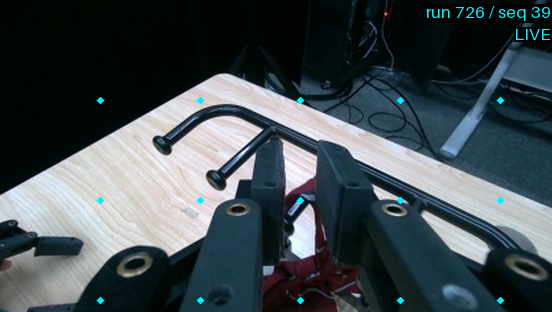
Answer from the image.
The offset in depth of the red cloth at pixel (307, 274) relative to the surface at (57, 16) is -0.48 metres.
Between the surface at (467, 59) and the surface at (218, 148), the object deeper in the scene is the surface at (467, 59).
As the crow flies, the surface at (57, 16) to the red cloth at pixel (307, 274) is 0.85 metres.
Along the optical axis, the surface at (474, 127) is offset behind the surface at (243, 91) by 0.85 metres.
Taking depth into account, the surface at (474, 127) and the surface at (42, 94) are 1.71 metres apart.
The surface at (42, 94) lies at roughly 0.71 metres from the camera.
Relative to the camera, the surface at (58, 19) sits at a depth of 0.69 metres.
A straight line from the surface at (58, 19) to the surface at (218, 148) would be 0.60 metres long.
